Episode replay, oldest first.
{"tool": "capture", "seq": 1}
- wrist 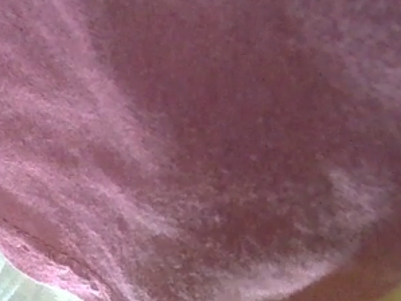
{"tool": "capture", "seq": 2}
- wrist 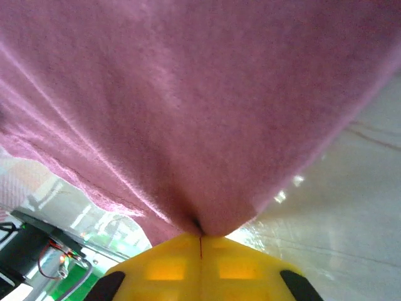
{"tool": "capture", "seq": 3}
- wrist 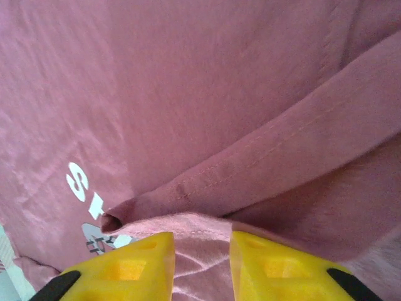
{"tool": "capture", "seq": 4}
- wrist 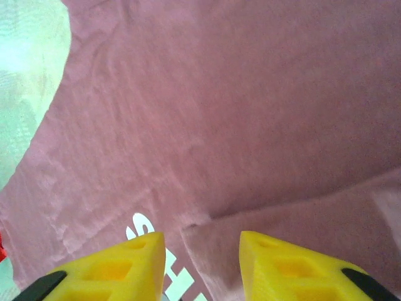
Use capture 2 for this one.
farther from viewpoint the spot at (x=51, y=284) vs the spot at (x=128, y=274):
the spot at (x=51, y=284)
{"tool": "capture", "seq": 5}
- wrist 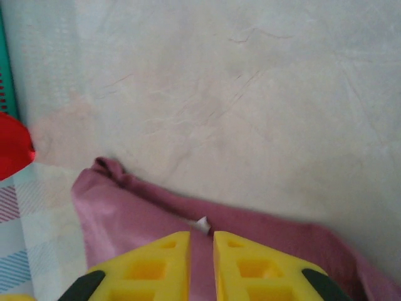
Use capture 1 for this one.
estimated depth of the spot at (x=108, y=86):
7cm
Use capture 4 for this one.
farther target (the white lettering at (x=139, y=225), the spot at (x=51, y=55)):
the spot at (x=51, y=55)
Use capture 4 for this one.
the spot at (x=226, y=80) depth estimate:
12cm
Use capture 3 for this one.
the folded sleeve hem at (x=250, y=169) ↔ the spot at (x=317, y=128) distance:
3cm
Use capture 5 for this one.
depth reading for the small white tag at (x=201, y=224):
15cm
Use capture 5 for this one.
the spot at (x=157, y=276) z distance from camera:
7cm
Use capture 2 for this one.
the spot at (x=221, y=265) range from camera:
7cm
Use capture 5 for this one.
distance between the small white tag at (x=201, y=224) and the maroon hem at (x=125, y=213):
6cm
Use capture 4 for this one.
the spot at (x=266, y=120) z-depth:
11cm
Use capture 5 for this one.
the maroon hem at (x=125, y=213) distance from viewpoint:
17cm
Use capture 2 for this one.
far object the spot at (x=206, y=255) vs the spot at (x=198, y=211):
the spot at (x=198, y=211)
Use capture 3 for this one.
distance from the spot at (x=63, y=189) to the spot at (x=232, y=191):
18cm
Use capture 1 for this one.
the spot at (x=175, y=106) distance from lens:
7cm
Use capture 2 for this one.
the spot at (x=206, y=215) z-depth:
10cm
